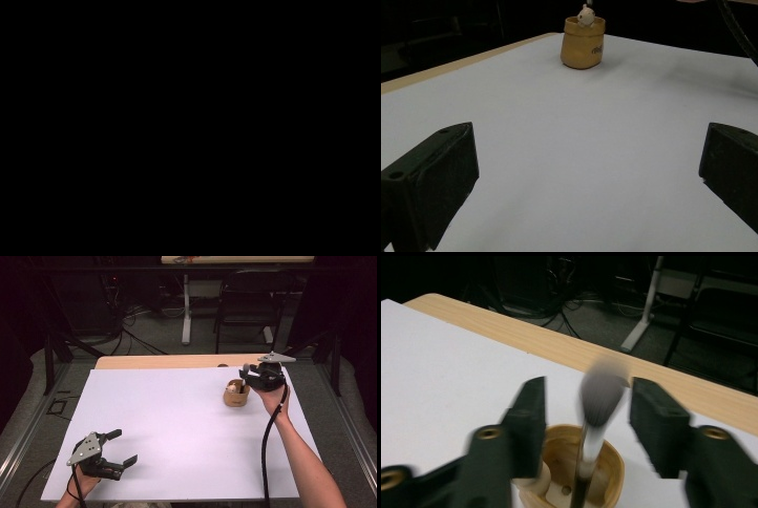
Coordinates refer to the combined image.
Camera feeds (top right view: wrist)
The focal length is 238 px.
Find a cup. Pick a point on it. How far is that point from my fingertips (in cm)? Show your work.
Where the fingertips would meet: at (593, 135), depth ~ 11.2 cm
Cup: at (585, 45), depth ~ 41.8 cm
Forward = object depth - fingertip depth = 41.8 - 11.2 = 30.6 cm
Right of the fingertips ~ 1.2 cm
Down from the fingertips ~ -15.4 cm
Straight-line distance = sqrt(forward**2 + right**2 + down**2) = sqrt(30.6**2 + 1.2**2 + (-15.4)**2) = 34.3 cm
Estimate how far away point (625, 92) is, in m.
0.371
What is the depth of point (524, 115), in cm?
31.3
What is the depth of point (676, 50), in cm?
55.5
